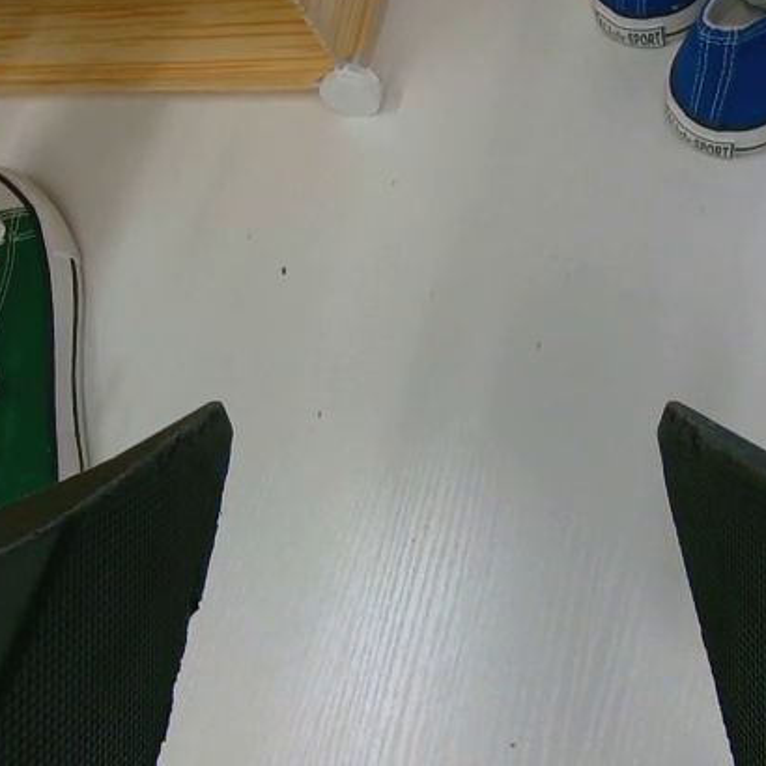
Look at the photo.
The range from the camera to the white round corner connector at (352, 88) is 41.9 centimetres.
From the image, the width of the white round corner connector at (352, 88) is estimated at 3.7 centimetres.
